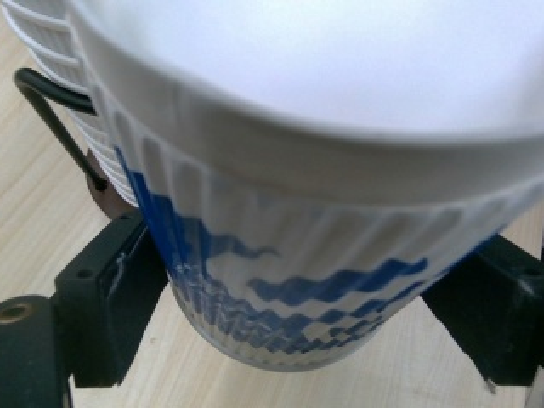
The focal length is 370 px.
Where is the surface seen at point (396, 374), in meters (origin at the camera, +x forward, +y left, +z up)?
(0.238, -0.079, -0.109)

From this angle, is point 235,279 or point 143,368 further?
point 143,368

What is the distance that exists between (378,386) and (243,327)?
196 mm

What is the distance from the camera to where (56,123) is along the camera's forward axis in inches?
6.69

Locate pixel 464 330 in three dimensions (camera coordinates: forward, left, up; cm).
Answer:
(8.4, -4.3, -2.8)

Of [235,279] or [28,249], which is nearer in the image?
[235,279]

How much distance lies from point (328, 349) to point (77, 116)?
0.443ft

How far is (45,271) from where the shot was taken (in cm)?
22.5

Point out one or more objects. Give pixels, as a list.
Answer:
- cup [301,281]

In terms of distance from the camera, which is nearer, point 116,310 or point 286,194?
point 286,194

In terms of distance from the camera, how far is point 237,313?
0.233 feet

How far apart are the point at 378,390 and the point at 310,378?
1.72 inches

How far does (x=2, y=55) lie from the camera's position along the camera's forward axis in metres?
0.278

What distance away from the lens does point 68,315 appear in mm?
65

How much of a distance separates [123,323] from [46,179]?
8.64 inches

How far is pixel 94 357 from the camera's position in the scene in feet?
0.224

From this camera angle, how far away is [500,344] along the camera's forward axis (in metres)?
0.075

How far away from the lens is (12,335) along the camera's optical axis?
56mm
